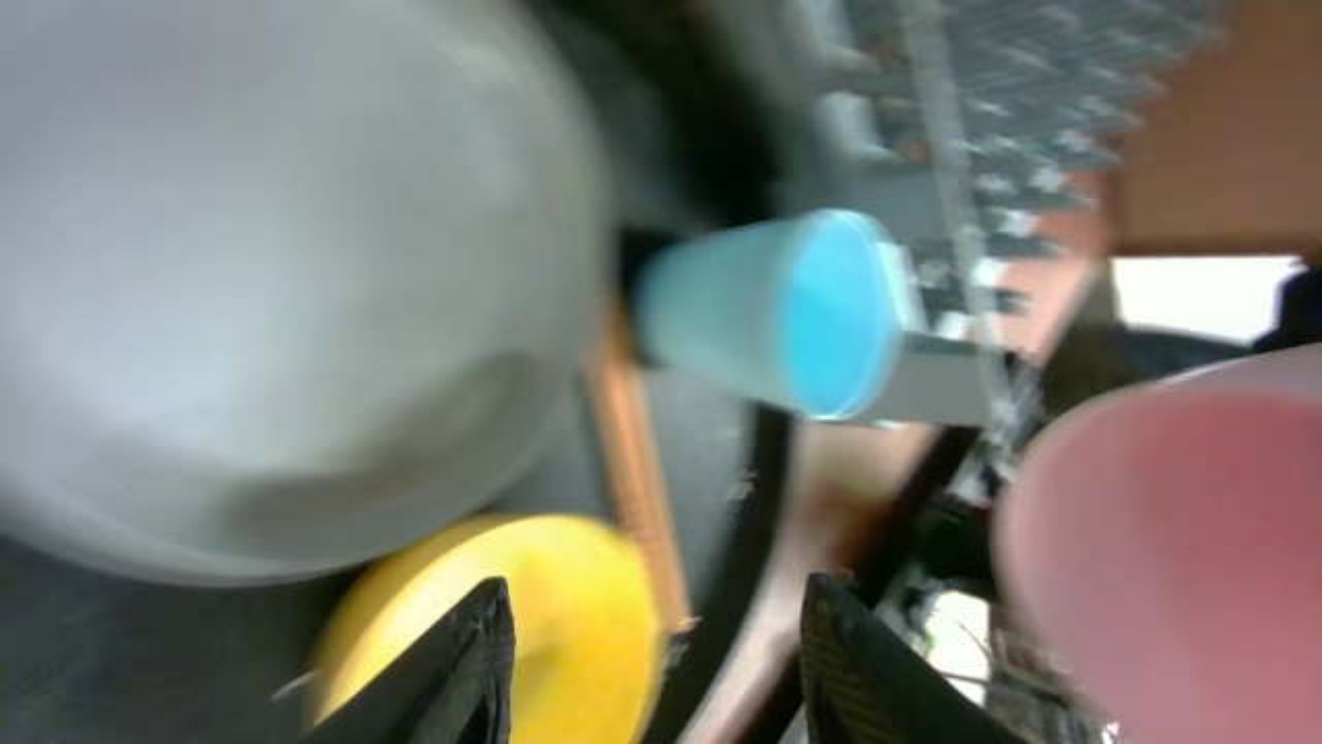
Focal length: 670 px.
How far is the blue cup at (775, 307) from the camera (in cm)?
23.8
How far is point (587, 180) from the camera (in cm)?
24.2
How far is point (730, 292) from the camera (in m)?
0.24
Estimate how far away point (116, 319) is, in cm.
17.0
